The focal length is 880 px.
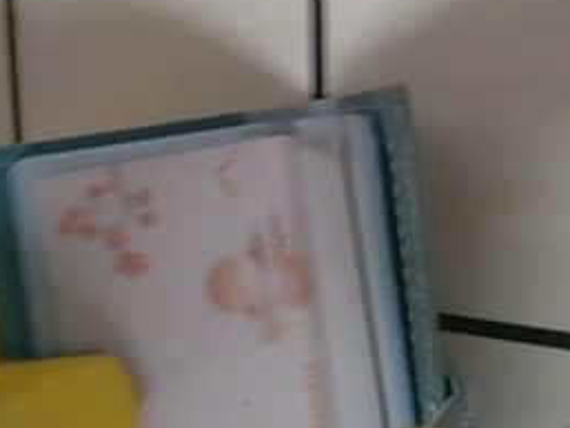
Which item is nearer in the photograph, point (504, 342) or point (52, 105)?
point (504, 342)

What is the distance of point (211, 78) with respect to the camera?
8.34 inches

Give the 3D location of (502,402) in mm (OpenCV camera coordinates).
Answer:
(46, 40, 184)

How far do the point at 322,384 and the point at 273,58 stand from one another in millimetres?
73

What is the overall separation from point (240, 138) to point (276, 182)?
0.48 inches

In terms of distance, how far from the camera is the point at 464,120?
17.7 centimetres

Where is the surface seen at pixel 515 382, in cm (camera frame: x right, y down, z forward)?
(4.8, 3.5, 18.1)

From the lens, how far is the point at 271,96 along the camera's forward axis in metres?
0.203

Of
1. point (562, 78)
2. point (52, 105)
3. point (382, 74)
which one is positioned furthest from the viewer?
point (52, 105)

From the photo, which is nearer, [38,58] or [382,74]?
[382,74]

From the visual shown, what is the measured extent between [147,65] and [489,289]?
102 mm

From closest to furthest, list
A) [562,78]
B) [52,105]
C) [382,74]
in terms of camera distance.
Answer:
[562,78] < [382,74] < [52,105]

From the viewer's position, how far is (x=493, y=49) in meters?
0.171

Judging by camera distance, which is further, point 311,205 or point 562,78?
point 311,205

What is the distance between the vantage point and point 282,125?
0.190 metres

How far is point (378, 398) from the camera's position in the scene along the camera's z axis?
18.4 centimetres

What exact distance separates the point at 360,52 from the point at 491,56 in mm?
30

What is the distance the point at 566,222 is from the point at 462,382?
0.141 ft

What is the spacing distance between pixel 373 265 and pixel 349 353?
0.020 m

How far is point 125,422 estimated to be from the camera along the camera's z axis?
0.580 ft

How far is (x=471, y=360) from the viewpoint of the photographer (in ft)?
0.611

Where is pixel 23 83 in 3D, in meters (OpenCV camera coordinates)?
(-0.072, -0.036, 0.249)

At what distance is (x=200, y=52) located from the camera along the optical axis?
212 millimetres
